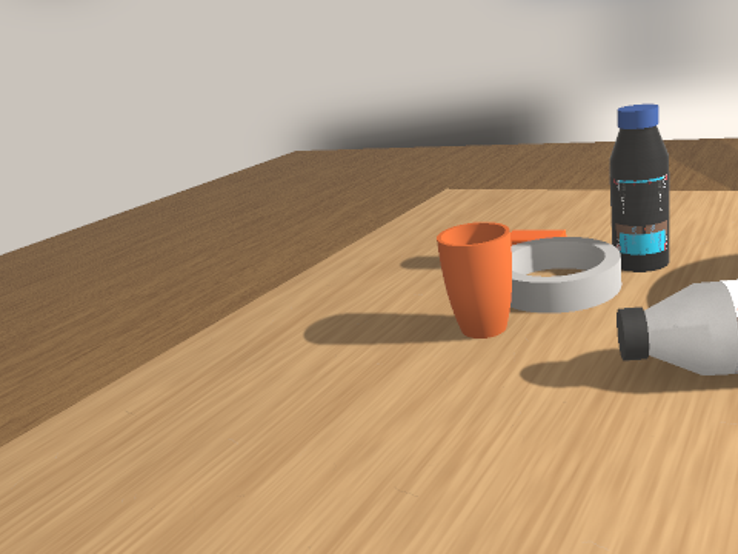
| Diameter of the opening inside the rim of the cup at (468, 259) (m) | 0.044 |
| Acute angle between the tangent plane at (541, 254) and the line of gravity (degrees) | 0 |
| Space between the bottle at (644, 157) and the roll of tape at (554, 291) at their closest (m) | 0.008 |
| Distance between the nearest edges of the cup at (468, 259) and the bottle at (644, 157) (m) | 0.115 |
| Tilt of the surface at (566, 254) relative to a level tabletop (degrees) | 90 |
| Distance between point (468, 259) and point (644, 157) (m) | 0.170 |
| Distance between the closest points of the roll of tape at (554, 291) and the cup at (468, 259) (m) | 0.014 |
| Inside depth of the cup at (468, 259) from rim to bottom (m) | 0.068 |
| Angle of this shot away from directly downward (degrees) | 70 |
